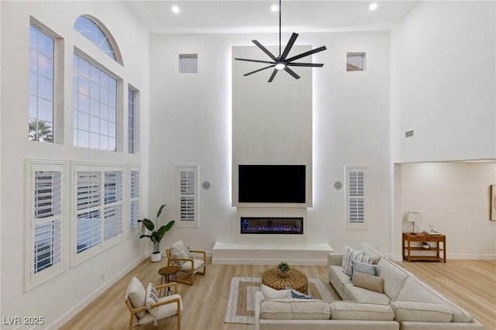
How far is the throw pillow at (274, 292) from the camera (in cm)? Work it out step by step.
Opposite edges: (260, 290), (291, 296)
True size ≈ 41.1 cm
Size in the image = √((291 − 260)² + (296 − 290)²) = 32 px
Focal length ≈ 240 px
Distance = focal length × true size ÷ size in the image = 240 × 41.1 ÷ 32 = 308.2 cm
